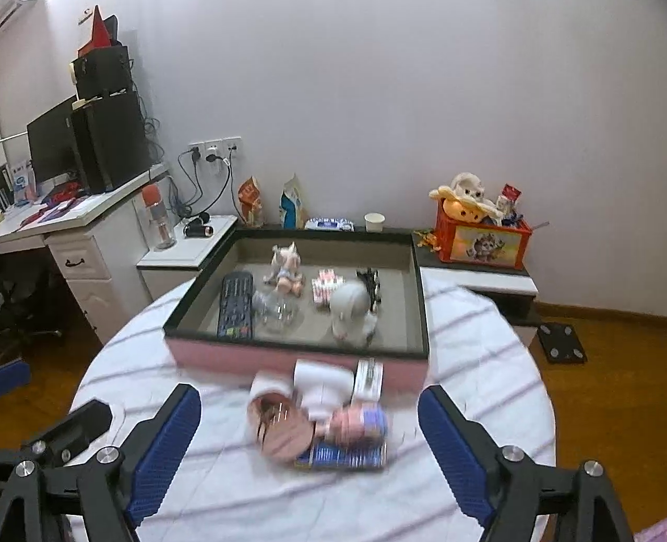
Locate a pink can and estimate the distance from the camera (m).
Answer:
[361, 420], 0.238 m

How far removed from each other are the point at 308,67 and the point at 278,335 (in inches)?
40.77

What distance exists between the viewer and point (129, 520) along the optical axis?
4.5 cm

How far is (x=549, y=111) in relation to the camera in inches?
36.65

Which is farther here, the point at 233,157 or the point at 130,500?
the point at 233,157

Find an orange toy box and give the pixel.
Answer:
(484, 240)

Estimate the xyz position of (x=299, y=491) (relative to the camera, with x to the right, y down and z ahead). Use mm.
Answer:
(-26, 183, 223)

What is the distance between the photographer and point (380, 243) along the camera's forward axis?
1.580ft

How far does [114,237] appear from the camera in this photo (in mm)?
963

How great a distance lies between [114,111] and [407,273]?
3.931 feet

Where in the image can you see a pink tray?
[220,357]

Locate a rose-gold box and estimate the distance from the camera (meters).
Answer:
(283,428), 0.236 meters

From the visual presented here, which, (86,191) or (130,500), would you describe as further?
(86,191)

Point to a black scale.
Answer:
(562, 344)

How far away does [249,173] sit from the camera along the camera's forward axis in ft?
4.143

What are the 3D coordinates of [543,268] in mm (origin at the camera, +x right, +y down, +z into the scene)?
(998, -39, 1299)

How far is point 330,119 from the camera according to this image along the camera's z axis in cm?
111.0

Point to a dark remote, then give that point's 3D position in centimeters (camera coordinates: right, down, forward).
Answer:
(236,313), at (-12.2, 5.2, 39.1)

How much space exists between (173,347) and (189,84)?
119.2 cm

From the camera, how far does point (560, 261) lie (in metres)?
1.262

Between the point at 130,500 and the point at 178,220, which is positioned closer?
the point at 130,500

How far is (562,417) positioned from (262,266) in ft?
4.083

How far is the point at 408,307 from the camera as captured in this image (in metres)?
0.410
